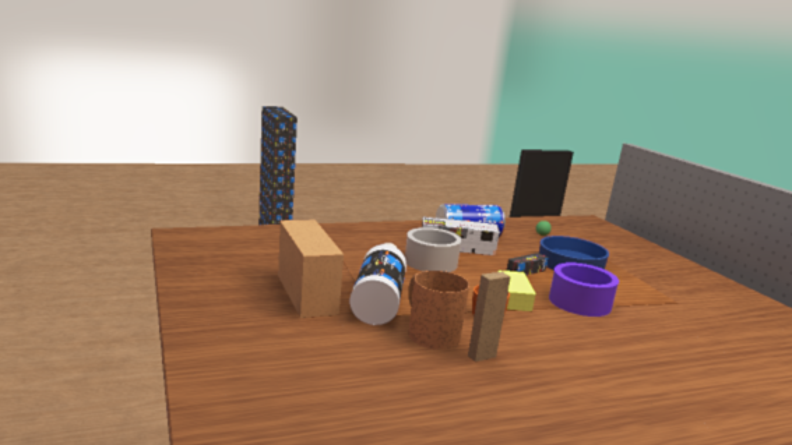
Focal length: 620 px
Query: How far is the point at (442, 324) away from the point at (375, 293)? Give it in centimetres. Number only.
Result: 10
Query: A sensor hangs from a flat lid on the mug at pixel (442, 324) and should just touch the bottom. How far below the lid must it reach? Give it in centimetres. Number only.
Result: 7
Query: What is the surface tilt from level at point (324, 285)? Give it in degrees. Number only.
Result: 90
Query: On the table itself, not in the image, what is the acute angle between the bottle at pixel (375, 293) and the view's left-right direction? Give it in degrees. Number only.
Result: 85
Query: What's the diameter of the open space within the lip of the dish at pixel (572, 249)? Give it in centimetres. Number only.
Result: 11
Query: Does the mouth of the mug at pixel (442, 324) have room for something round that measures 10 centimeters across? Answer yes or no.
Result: no
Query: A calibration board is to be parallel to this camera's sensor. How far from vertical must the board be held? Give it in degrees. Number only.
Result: 18
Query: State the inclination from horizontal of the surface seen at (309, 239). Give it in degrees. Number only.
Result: 0
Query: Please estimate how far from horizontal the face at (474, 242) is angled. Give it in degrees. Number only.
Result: 90
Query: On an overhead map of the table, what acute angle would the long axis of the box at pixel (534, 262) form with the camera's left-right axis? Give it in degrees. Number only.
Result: 37
